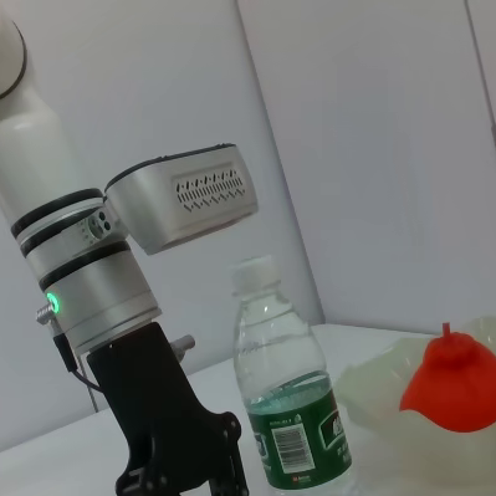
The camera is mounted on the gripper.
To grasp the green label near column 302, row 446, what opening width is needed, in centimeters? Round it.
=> About 6 centimeters.
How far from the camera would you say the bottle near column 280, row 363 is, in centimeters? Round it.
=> About 48 centimeters.
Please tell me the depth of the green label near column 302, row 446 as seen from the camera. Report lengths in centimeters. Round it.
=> About 48 centimeters.
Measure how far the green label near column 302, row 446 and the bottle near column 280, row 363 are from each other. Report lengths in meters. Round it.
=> About 0.05 meters.
